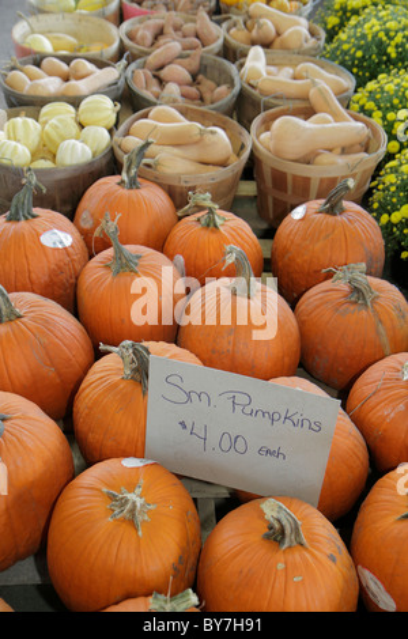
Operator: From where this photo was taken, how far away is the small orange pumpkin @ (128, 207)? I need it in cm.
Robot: 193.6 centimeters.
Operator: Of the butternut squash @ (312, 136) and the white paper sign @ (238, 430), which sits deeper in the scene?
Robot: The butternut squash.
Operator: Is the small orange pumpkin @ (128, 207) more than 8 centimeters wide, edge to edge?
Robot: Yes.
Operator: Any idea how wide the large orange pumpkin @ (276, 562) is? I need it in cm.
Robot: 22.3 centimeters.
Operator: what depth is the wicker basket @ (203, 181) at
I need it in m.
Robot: 2.042 meters.
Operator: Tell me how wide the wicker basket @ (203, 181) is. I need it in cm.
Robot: 29.4 centimeters.
